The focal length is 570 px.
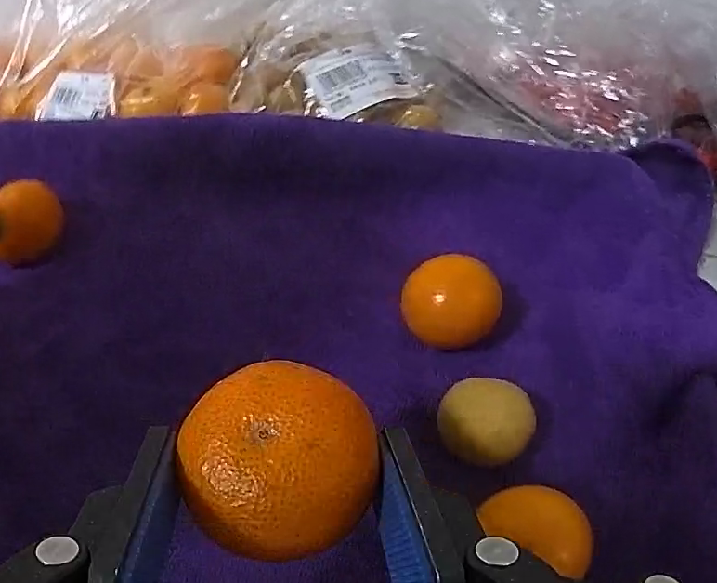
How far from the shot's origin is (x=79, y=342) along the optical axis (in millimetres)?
193

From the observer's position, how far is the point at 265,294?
0.211m

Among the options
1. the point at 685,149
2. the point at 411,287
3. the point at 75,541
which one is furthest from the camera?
the point at 685,149

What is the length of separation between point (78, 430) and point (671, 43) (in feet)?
0.952

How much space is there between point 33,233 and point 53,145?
0.199 feet

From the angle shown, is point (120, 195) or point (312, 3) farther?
point (312, 3)

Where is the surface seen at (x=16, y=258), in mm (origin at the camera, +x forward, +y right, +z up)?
(213, -145, 15)

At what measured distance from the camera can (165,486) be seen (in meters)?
0.095

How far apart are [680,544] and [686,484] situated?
0.017 metres

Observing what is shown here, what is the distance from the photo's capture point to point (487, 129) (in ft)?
0.828

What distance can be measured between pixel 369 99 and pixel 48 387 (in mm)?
193

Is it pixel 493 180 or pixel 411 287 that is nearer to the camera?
pixel 411 287

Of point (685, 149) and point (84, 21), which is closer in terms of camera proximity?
point (685, 149)

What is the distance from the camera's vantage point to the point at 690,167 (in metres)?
0.222

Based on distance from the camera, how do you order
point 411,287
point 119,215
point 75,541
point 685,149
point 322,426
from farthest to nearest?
point 119,215 → point 685,149 → point 411,287 → point 322,426 → point 75,541

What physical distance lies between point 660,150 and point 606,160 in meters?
0.033

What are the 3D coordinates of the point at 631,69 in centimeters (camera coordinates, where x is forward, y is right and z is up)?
(23.7, 13.3, 10.4)

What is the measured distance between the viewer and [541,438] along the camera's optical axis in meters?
0.170

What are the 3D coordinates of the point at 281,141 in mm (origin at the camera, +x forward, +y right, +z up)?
(238, -32, 64)

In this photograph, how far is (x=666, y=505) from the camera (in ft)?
0.450

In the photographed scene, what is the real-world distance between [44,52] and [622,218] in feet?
1.113

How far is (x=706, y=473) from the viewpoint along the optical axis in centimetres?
13.0

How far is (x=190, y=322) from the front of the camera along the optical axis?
20.1 cm
